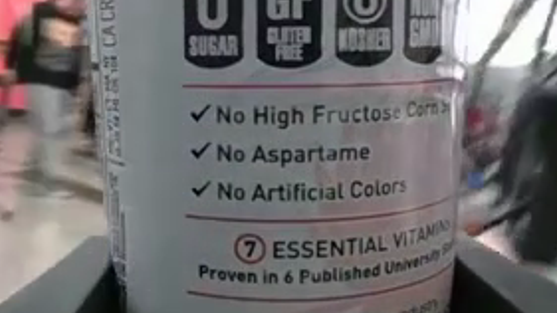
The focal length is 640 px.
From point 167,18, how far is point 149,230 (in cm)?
2.6

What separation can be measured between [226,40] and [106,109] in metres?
0.021

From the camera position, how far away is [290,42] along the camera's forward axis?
0.071 m

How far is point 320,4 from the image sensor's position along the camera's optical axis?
0.233 ft

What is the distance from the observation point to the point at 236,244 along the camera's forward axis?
0.075 m

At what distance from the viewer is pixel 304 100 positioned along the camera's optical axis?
0.072 meters

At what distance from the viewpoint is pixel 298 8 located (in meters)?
0.071

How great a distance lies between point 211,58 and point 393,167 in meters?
0.025

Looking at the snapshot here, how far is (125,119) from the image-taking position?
79mm

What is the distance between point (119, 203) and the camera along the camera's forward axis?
8.3 cm

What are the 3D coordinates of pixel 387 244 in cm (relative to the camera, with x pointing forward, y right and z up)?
(7.8, 1.3, -1.0)

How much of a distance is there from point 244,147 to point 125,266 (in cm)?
2.6

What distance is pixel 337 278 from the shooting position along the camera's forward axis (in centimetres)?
7.6

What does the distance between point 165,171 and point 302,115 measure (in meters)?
0.018

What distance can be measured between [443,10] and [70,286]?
0.058 m

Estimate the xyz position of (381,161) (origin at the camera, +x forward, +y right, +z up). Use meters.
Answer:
(0.076, 0.012, -0.001)

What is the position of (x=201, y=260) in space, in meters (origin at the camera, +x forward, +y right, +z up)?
(0.077, -0.009, -0.012)

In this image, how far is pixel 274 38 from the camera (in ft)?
0.233
